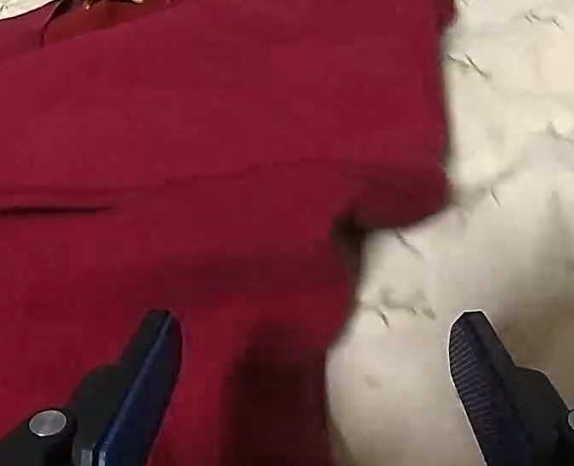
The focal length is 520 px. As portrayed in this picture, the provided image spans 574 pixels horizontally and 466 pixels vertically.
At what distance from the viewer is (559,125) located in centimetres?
18.4

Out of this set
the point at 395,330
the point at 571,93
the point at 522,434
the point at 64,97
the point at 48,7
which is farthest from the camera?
the point at 48,7

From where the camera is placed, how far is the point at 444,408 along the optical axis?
137mm

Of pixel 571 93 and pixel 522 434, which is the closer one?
pixel 522 434

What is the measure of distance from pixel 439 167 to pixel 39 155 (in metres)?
0.161

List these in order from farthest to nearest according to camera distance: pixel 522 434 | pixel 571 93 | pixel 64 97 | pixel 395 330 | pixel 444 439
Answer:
pixel 64 97 > pixel 571 93 > pixel 395 330 > pixel 444 439 > pixel 522 434

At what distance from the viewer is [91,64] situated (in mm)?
230

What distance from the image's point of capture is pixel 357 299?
162mm

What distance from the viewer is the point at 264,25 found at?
0.212 metres

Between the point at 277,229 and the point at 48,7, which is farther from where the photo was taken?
the point at 48,7

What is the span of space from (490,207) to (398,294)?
1.64 inches

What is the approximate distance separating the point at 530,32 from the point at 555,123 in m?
0.055

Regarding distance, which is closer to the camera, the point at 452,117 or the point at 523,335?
the point at 523,335

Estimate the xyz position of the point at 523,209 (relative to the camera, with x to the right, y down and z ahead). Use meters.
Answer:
(0.076, -0.006, 0.157)

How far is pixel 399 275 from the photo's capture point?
0.162 m

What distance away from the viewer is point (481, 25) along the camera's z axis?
0.224m

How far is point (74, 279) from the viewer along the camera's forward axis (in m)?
0.173

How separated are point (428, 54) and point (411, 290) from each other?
9.2 centimetres

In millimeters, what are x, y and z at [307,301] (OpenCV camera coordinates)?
(6, 21, 159)

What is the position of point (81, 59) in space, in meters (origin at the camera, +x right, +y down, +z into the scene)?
(-0.104, -0.084, 0.236)

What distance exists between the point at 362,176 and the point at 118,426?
10.9 cm

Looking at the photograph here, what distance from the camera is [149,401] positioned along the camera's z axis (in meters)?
0.093

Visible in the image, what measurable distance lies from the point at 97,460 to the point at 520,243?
0.439 feet
